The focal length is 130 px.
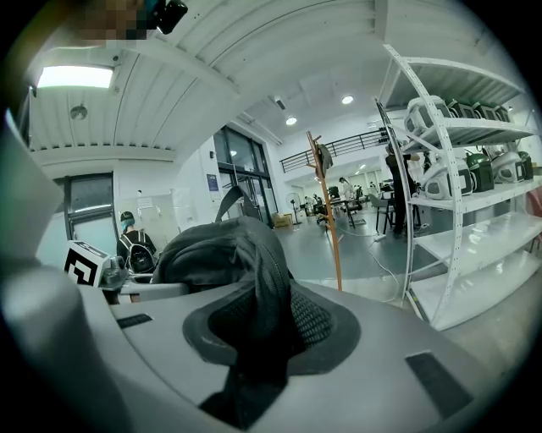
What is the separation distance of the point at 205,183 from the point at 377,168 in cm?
723.8

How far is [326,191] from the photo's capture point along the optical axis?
2.972ft

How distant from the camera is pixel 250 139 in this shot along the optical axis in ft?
17.645

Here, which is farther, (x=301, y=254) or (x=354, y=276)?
(x=301, y=254)

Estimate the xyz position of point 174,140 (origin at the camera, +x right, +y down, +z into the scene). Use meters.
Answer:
(-1.800, -1.386, 1.781)

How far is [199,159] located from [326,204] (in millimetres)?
3237

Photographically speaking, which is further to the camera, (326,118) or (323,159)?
(326,118)

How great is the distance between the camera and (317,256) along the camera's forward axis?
205.9 centimetres

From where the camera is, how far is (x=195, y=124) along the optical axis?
1.568 m

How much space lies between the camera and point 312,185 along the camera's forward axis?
6621mm

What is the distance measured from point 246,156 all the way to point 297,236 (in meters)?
3.872

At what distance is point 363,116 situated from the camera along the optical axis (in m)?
4.546

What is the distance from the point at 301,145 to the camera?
6.215 meters

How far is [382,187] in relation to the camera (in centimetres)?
203.2

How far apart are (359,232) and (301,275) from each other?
178.8 cm

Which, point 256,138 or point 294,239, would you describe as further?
point 256,138

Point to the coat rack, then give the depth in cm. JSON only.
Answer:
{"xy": [329, 211], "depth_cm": 91.2}

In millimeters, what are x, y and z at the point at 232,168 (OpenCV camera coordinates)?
(-1388, -1623, 4060)
